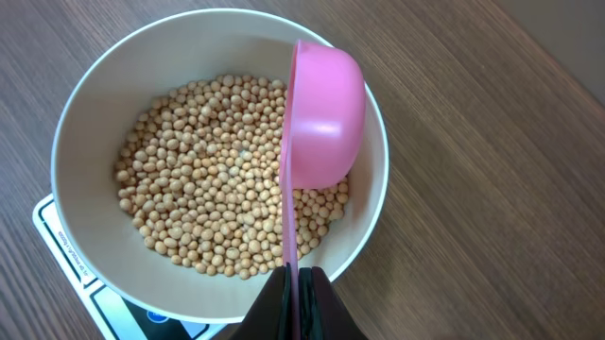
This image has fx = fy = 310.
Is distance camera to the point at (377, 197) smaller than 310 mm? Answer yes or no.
yes
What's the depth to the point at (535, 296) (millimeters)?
257 mm
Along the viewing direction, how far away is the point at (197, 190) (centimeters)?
19.5 cm
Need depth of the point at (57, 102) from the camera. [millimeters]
255 mm
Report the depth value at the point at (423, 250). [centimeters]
25.7 cm
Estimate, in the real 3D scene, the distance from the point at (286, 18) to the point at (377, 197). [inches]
8.9 in
